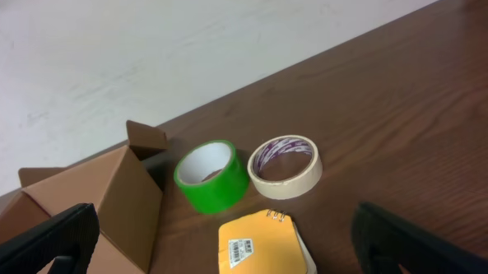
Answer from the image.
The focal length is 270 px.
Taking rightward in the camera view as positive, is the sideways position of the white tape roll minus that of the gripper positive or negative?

positive

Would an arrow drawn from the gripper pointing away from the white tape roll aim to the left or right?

left

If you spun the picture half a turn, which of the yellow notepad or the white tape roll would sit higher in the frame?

the yellow notepad

